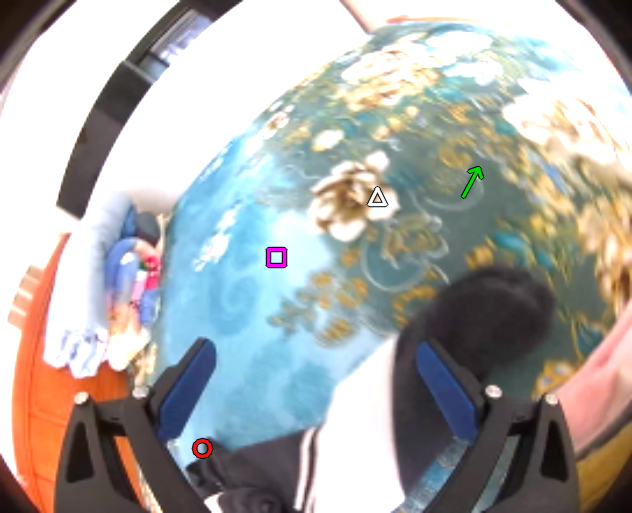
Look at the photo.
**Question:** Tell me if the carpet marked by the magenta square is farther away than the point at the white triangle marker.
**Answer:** Yes

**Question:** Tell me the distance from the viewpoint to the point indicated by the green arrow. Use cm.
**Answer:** 23.4 centimeters

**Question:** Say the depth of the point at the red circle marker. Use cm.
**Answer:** 35.3 centimeters

